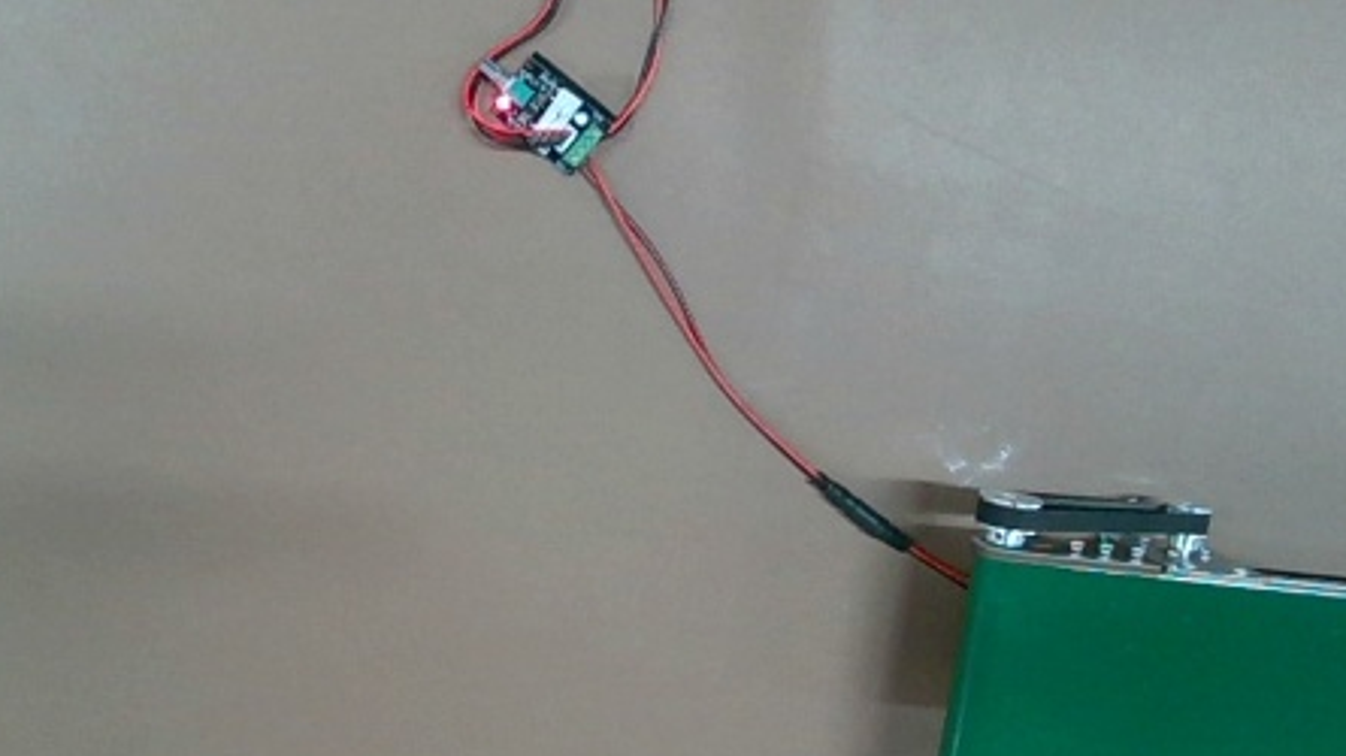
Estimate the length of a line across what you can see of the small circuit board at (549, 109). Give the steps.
Physical size ~ 4.8 cm
Endpoints: (516, 76), (591, 150)
Size in pixels = sqrt((591 - 516)**2 + (150 - 76)**2) = 105 px
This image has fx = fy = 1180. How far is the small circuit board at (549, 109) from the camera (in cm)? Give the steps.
Depth = focal length * physical size / size in pixels = 1180 * 4.8 / 105 = 53.9 cm
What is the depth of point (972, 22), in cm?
54.9
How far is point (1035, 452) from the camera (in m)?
0.58
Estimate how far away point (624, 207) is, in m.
0.56
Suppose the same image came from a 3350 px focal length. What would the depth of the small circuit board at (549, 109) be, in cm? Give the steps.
Depth = focal length * physical size / size in pixels = 3350 * 4.8 / 105 = 153.1 cm
